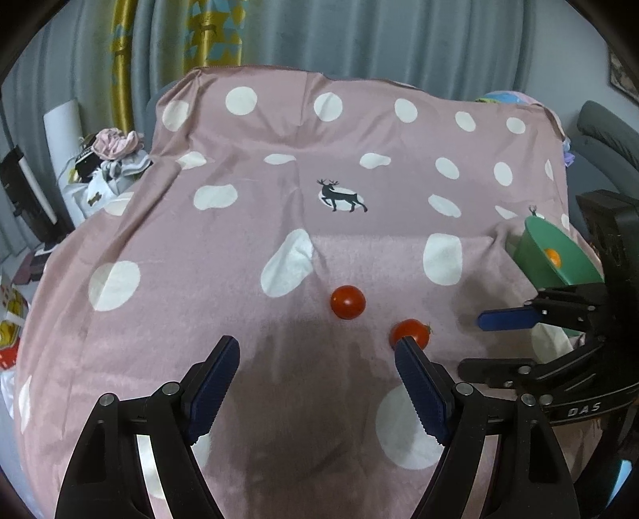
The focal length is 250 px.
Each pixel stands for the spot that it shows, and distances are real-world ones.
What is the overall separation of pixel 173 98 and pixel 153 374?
518 millimetres

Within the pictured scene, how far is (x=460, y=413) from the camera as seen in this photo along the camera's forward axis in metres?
0.061

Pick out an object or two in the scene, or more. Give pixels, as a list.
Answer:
- orange fruit (553, 258)

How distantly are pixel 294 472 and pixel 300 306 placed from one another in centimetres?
11.9

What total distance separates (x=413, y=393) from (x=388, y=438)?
84 millimetres

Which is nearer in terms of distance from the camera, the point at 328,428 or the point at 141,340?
the point at 328,428

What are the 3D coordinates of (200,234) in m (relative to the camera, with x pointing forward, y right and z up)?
(0.264, -0.138, 0.045)

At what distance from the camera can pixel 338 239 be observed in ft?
0.792

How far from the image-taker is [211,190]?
0.333m

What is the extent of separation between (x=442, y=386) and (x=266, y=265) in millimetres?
202

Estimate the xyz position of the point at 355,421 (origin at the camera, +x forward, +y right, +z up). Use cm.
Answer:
(14.5, 2.6, -10.2)

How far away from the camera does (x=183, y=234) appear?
0.261 m

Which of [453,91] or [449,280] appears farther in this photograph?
[453,91]

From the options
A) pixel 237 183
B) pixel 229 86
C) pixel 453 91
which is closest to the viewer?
pixel 237 183

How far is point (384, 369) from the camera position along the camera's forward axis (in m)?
0.179

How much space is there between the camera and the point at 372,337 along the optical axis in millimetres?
200

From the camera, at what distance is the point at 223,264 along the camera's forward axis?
0.238m

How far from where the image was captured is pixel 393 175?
43.9cm
